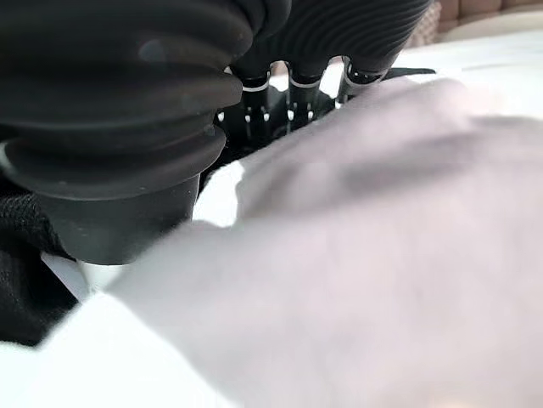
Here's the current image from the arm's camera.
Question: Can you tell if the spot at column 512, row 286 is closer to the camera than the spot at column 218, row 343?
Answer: no

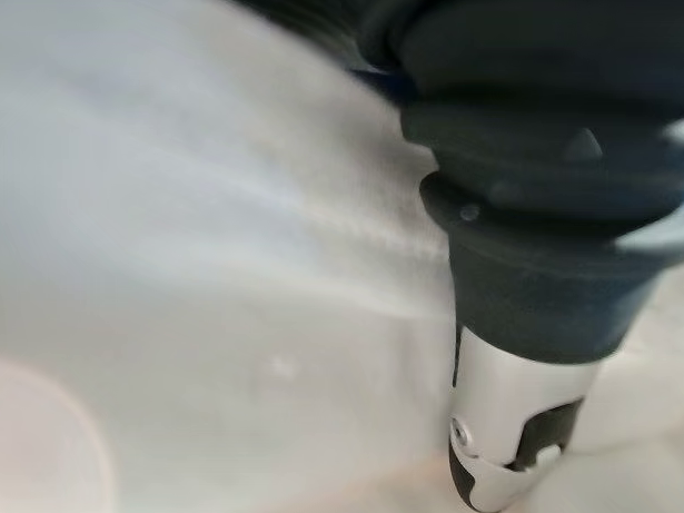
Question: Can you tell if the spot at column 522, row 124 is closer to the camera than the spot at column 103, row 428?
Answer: yes

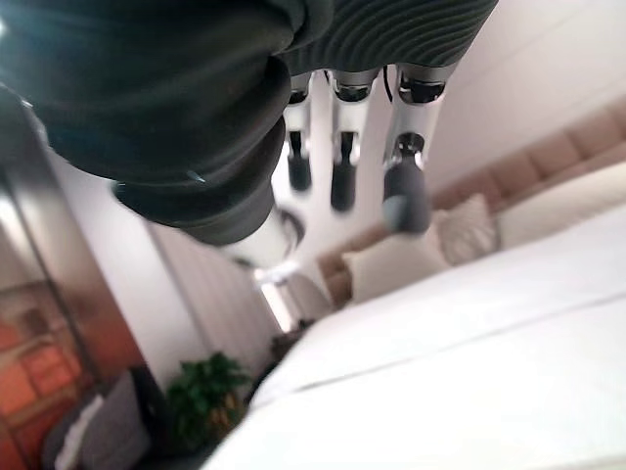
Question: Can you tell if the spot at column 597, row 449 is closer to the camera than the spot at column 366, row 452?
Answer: yes

